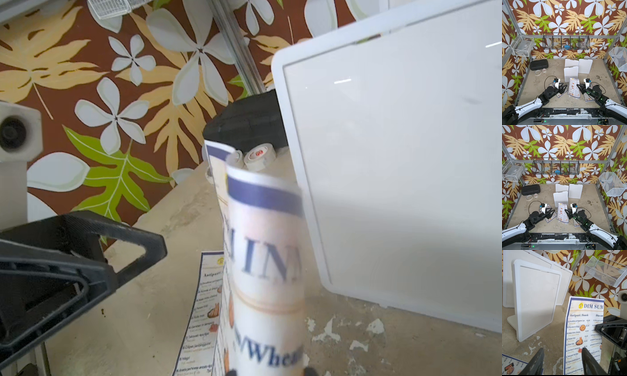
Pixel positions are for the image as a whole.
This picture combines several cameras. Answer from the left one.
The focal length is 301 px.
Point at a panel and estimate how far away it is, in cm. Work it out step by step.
Pixel: (416, 179)
Endpoints: (391, 306), (417, 0)
Size in pixels = sqrt((417 - 391)^2 + (306 - 0)^2) = 307 px
Actual size ≈ 22.0 cm
Distance = focal length * actual size / size in pixels = 301 * 22.0 / 307 = 21.6 cm
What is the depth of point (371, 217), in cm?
24.9
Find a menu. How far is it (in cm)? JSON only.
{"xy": [265, 299], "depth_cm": 6.8}
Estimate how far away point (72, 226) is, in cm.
22.2
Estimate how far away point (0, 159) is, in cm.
17.5
